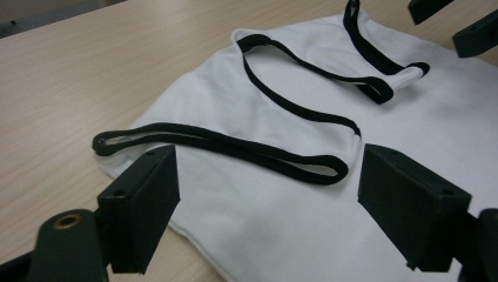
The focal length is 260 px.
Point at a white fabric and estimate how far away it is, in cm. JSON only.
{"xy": [277, 229], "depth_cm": 14.8}
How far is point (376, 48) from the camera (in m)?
0.28
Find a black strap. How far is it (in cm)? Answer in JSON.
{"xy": [263, 155], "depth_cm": 18.2}
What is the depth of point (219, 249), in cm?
14.0
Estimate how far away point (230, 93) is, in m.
0.23
